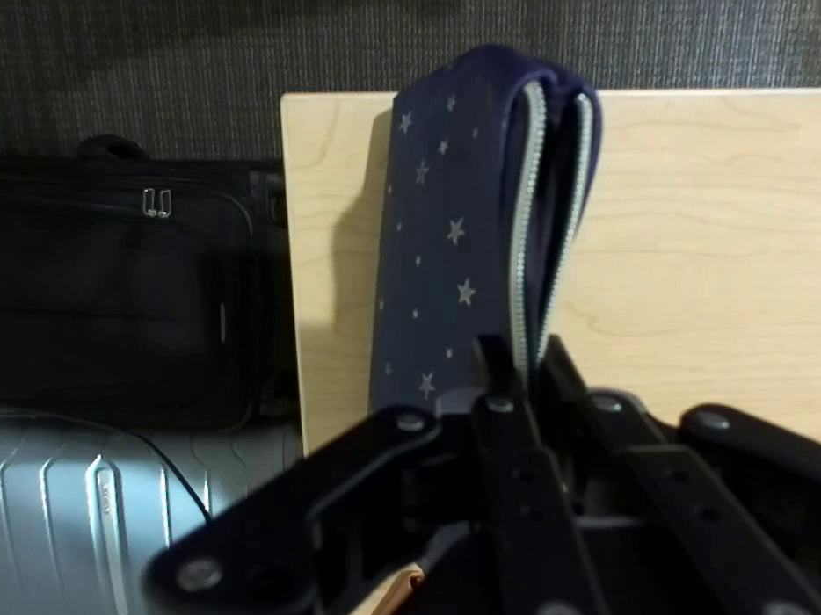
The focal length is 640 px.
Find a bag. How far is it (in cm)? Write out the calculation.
Pixel: (90, 275)
Edges: (81, 412), (98, 137)
Apparent size = √((98 - 81)² + (412 - 137)²) = 276 px
Actual size ≈ 36.9 cm
Distance from the camera = focal length × actual size / apparent size = 640 × 36.9 / 276 = 85.6 cm
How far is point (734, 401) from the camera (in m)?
0.32
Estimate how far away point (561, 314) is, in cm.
29.7
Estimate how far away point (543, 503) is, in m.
0.09
